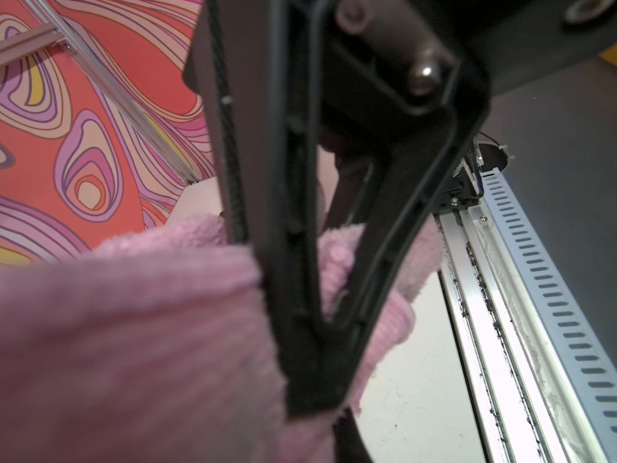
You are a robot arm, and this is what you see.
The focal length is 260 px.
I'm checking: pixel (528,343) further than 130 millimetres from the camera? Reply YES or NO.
YES
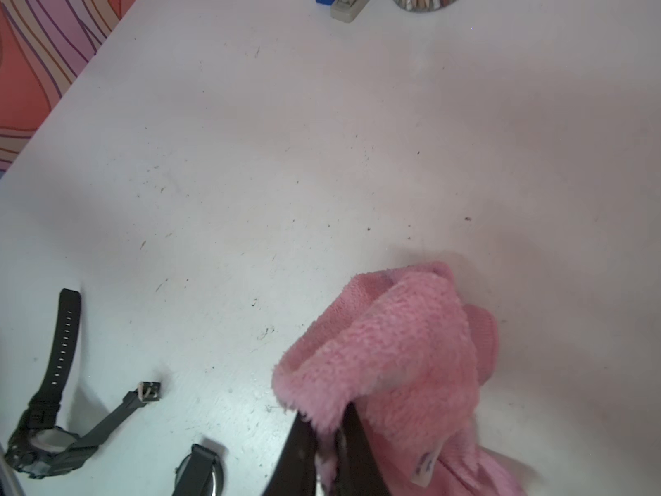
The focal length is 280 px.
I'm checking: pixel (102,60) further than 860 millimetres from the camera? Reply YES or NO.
NO
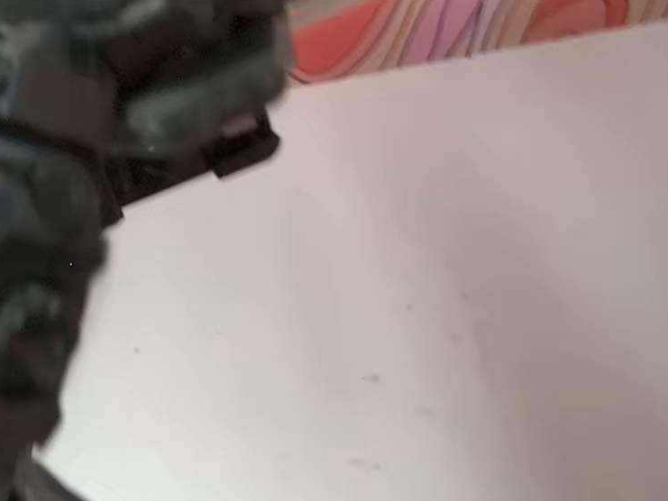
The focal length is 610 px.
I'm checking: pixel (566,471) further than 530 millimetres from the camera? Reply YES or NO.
NO
